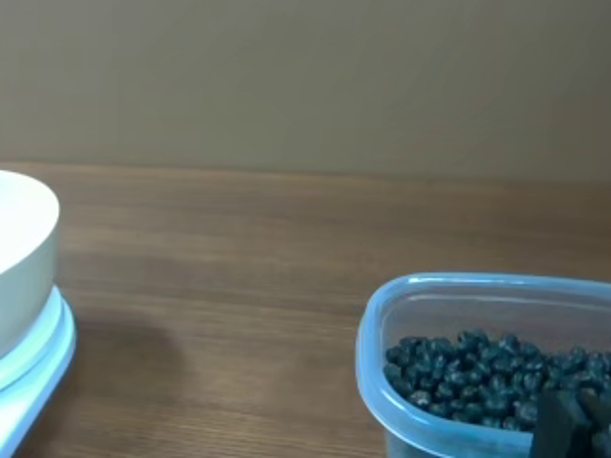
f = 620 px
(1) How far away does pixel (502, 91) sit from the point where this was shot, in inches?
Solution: around 22.8 in
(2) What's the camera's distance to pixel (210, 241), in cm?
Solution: around 51.4 cm
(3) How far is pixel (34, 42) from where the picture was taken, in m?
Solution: around 0.596 m
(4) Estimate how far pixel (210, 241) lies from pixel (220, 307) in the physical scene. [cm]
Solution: around 9.3 cm
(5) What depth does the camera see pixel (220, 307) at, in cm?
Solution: around 43.5 cm
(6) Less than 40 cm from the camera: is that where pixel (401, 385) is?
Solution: yes
